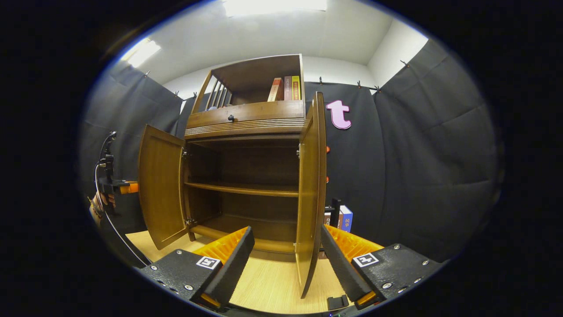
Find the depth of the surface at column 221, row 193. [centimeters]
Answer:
91.3 cm
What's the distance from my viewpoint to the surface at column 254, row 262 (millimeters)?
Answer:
483 mm
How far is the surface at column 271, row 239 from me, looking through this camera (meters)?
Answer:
0.597 m
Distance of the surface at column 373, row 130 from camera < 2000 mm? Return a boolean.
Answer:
True
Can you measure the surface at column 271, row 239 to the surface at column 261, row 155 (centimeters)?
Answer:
56.7 cm
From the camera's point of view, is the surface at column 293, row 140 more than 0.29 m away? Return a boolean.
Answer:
True
